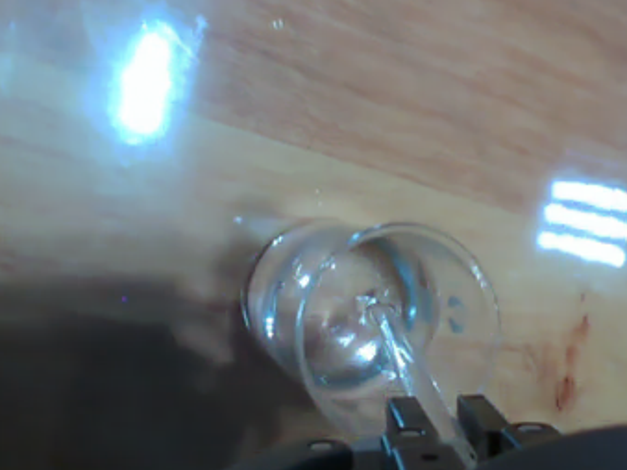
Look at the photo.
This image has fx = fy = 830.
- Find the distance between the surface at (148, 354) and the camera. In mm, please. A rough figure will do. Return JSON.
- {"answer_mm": 373}
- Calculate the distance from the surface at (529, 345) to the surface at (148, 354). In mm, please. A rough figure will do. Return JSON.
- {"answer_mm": 197}
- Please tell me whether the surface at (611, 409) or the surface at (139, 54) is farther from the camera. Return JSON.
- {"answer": "surface at (611, 409)"}
